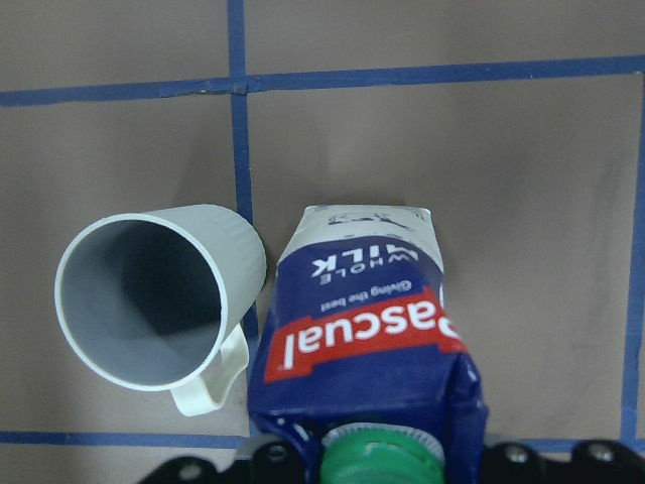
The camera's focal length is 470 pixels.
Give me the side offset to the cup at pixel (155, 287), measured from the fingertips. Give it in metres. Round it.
Left 0.11 metres
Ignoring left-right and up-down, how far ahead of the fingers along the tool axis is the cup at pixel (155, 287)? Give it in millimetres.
127 millimetres
